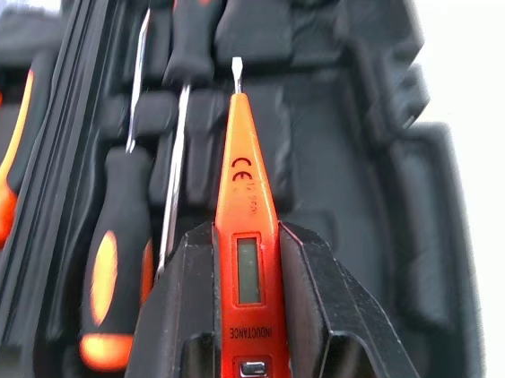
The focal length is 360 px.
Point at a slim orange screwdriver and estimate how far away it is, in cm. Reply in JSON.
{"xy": [240, 224], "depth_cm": 9.0}
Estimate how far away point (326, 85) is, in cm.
15.9
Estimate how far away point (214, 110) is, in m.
0.15
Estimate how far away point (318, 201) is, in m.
0.14
